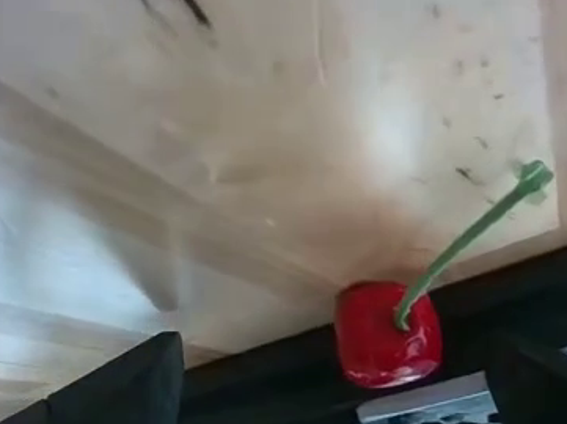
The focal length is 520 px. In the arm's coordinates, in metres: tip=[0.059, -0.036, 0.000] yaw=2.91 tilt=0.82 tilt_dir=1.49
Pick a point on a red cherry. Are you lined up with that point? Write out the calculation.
Red cherry: at (387, 333)
Spot straight below the gripper: (351, 352)
Offset right in the picture ≈ 0.006 m
Offset up in the picture ≈ 0.009 m
Picture right, in the arm's axes = (cos(yaw), sin(yaw)) = (cos(2.91), sin(2.91)) = (-0.973, 0.230)
Picture up, in the arm's axes = (-sin(yaw), cos(yaw)) = (-0.230, -0.973)
Move = offset right × picture right + offset up × picture up = 0.006 × (-0.973, 0.230) + 0.009 × (-0.230, -0.973) = (-0.008, -0.007) m
Target = tip + move = (0.059, -0.036) + (-0.008, -0.007) = (0.051, -0.043) m
Distance to move = √((-0.008)² + (-0.007)²) = 0.011 m
Lined up (within 0.02 m)? 0.011 < 0.02, so yes
